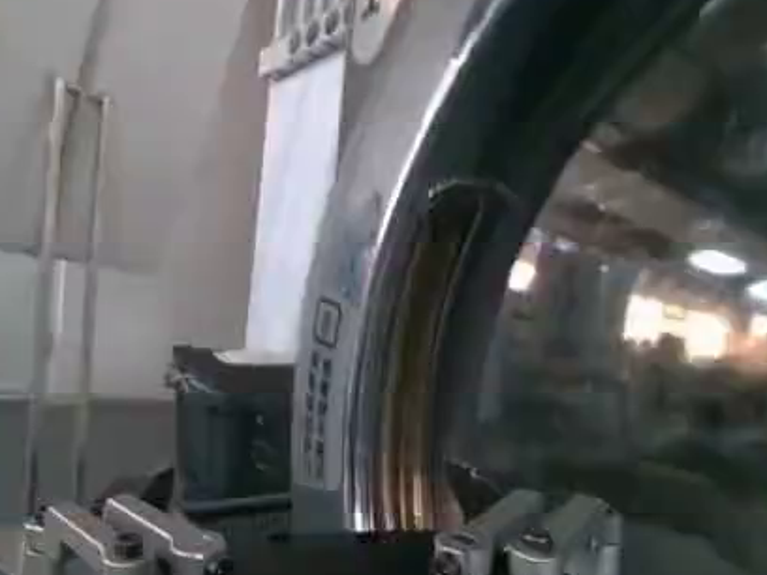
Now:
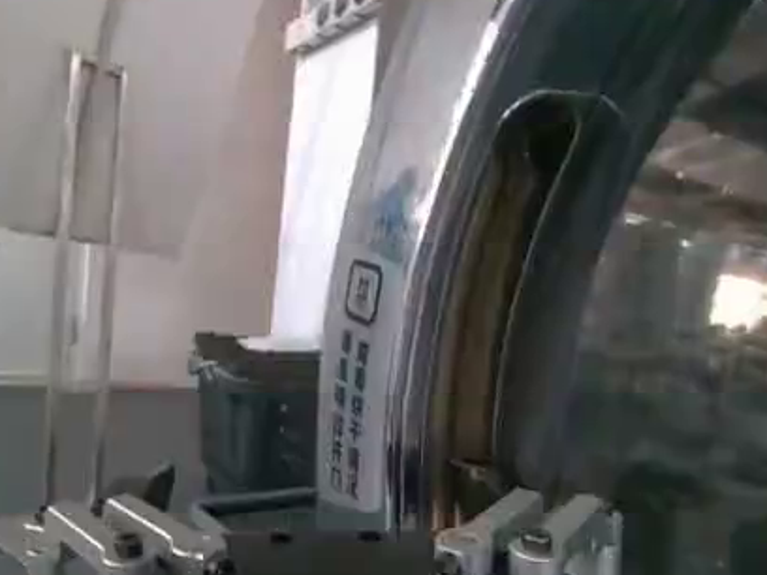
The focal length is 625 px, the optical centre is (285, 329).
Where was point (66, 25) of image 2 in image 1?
[51, 53]
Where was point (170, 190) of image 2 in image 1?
[149, 210]
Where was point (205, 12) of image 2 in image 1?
[184, 41]
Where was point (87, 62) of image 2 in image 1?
[71, 90]
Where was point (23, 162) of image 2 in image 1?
[8, 184]
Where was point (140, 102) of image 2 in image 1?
[120, 126]
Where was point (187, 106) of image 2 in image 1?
[166, 130]
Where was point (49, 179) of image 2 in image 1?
[33, 200]
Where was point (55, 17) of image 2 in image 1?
[40, 46]
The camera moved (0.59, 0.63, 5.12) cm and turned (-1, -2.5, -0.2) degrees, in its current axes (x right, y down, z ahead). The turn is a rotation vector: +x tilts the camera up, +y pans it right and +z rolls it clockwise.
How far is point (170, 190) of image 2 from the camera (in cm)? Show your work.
In image 1: (149, 210)
Lens distortion: small
Without the rotation = (149, 210) rotated by (1, 2.5, 0.2) degrees = (177, 199)
Parallax in y = 199 - 190 = 9 px, too small to triangulate
Depth by eye ≈ 118.9 cm
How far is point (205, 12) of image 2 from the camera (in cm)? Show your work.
In image 1: (184, 41)
Lens distortion: small
Without the rotation = (184, 41) rotated by (1, 2.5, 0.2) degrees = (212, 29)
Parallax in y = 29 - 12 = 17 px
Pixels from centre = 29 - 329 = -300 px
Depth = (focal length · move down - pixels from centre · move ahead) / parallax = (625 · 0.63 - (-300) · 5.12) / 17 = (393.75 - (-1536)) / 17 = 1929.75 / 17 = 113.5 cm
